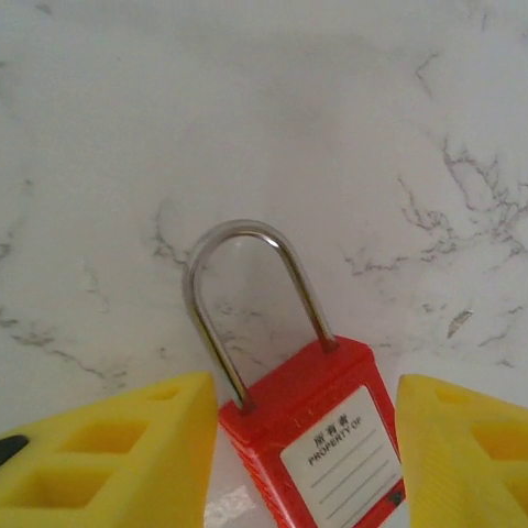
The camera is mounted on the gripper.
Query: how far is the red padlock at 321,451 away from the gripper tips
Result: 1.6cm
